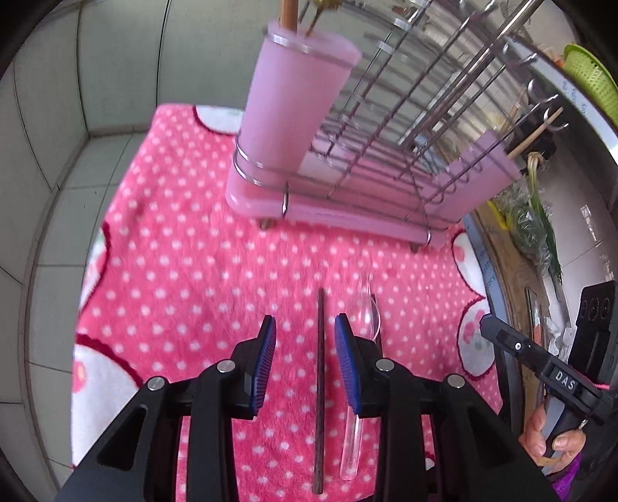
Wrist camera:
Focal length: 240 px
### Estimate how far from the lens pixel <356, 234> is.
~256 mm

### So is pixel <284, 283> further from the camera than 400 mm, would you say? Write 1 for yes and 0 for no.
0

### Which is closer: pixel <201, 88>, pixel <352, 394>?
pixel <352, 394>

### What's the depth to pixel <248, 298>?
~186 mm

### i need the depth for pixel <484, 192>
~191 mm

